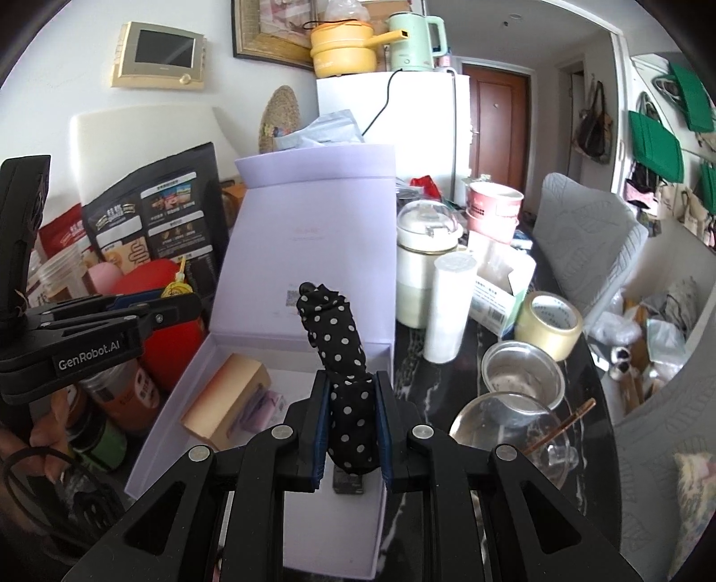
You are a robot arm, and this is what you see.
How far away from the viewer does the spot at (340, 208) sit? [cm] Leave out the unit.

33

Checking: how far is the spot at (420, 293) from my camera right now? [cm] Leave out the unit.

33

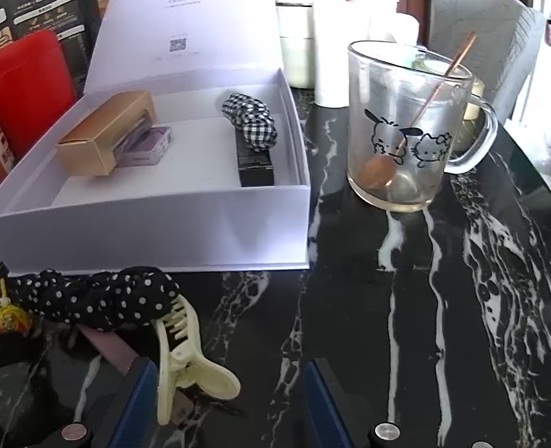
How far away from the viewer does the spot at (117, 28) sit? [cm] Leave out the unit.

35

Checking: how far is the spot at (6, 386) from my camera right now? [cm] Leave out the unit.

14

